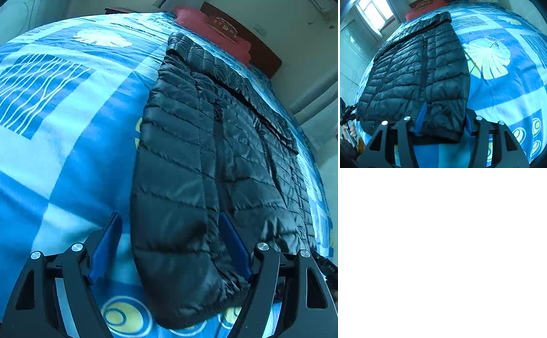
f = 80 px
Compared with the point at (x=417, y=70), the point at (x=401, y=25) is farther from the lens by 37 inches.
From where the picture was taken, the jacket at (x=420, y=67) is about 7 inches away.
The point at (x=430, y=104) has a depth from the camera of 5 inches.
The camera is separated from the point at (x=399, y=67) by 8 inches.
